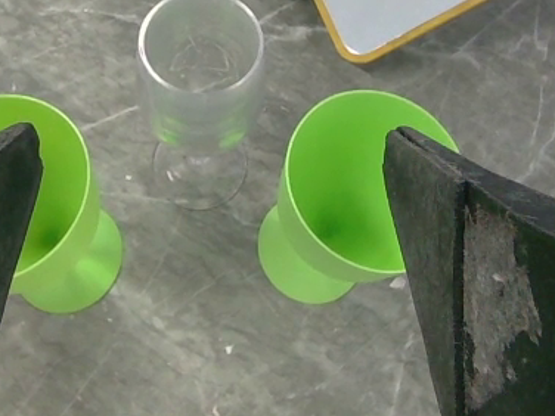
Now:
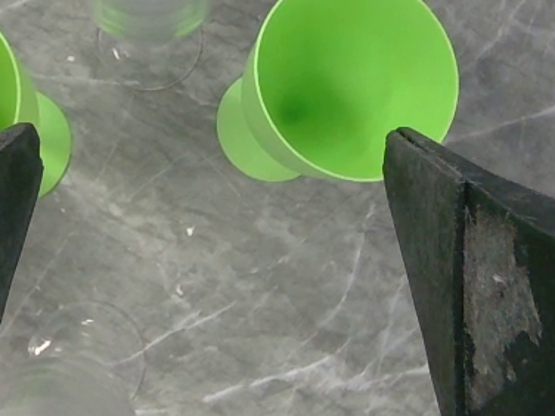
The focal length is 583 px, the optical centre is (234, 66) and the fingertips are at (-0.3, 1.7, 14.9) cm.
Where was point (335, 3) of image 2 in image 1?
[359, 120]
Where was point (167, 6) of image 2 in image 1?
[214, 116]
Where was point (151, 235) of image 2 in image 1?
[191, 351]
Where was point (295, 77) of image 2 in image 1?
[328, 195]
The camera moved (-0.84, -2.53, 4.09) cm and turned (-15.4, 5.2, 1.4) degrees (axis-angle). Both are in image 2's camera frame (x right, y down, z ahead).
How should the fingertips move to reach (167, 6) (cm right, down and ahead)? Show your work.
Same point in image 1: (214, 116)
Lens distortion: small
With the camera's turn undone = (214, 116) rotated by (15.4, -5.2, -1.4) degrees = (159, -41)
Parallax in y = -41 - 6 = -47 px
Pixels from centre = -41 - 66 = -107 px
Depth = (focal length × move down - pixels from centre × move ahead) / parallax = (583 × (-2.53) - (-107) × 4.09) / (-47) = (-1474.99 - (-437.63)) / (-47) = -1037.36 / (-47) = 22.1 cm
Right of the camera = (x - centre x) × depth / focal length = (167 - 234) × 22.1 / 583 = -2.5 cm
Down from the camera = (y - centre y) × depth / focal length = (6 - 66) × 22.1 / 583 = -2.3 cm
From the fingertips = (right, down, depth) - fingertips = (-2.5, -2.3, 22.1) - (-0.3, 1.7, 14.9) = (-2.2, -4.0, 7.2) cm
Would closing now pinch that exact spot? no
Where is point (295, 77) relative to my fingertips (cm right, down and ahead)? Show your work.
Same point in image 1: (328, 195)
Lens distortion: small
With the camera's turn undone = (328, 195) rotated by (15.4, -5.2, -1.4) degrees = (274, 34)
Parallax in y = 34 - 77 = -43 px
Pixels from centre = 34 - 66 = -32 px
Depth = (focal length × move down - pixels from centre × move ahead) / parallax = (583 × (-2.53) - (-32) × 4.09) / (-43) = (-1474.99 - (-130.88)) / (-43) = -1344.11 / (-43) = 31.3 cm
Right of the camera = (x - centre x) × depth / focal length = (295 - 234) × 31.3 / 583 = 3.3 cm
Down from the camera = (y - centre y) × depth / focal length = (77 - 66) × 31.3 / 583 = 0.6 cm
From the fingertips = (right, down, depth) - fingertips = (3.3, 0.6, 31.3) - (-0.3, 1.7, 14.9) = (3.6, -1.1, 16.4) cm
Would closing now pinch that exact spot? no
